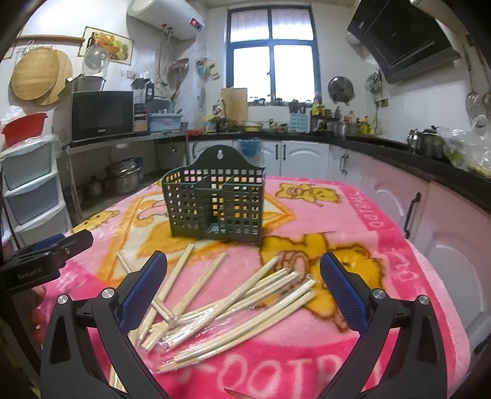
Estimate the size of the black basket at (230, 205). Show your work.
Real size ≈ 17.3 cm
Edges: (210, 238), (215, 145)
Apparent size = √((215 − 210)² + (238 − 145)²) = 93 px
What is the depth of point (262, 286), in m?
0.222
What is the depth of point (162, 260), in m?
0.099
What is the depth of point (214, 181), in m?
0.367
